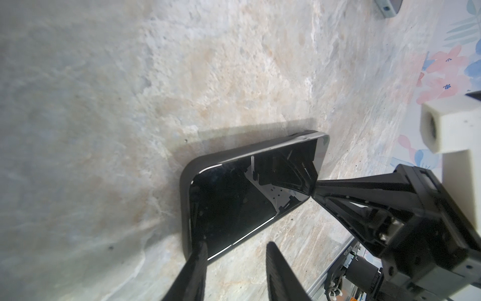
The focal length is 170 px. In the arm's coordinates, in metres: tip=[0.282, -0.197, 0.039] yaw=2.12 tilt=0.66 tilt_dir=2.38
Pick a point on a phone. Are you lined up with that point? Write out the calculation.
Phone: pixel (243, 185)
Spot straight below the gripper: (217, 232)
Gap right in the picture ≈ 0.019 m
Gap up in the picture ≈ 0.026 m
Picture right, in the arm's axes = (cos(yaw), sin(yaw)) = (cos(2.12), sin(2.12)) = (-0.522, 0.853)
Picture up, in the arm's axes = (-sin(yaw), cos(yaw)) = (-0.853, -0.522)
Move = gap right * picture right + gap up * picture up = 0.019 * (-0.522, 0.853) + 0.026 * (-0.853, -0.522) = (-0.032, 0.003) m
Goal = tip + move = (0.282, -0.197) + (-0.032, 0.003) = (0.250, -0.194) m
Distance to move = sqrt((-0.032)^2 + 0.003^2) = 0.032 m
Lined up (within 0.02 m)? 0.032 >= 0.02, so no
